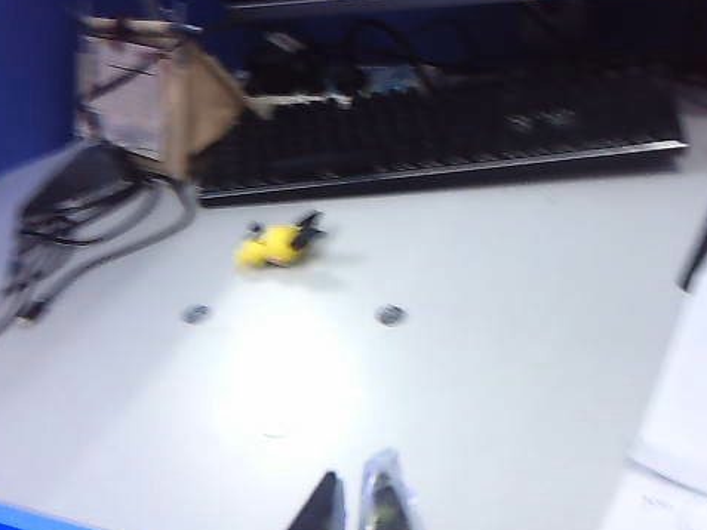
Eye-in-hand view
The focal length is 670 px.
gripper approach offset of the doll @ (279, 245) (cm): 36.6
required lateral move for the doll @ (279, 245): left
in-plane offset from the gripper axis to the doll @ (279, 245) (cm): 10.5 left, 20.6 down
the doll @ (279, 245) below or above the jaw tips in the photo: above
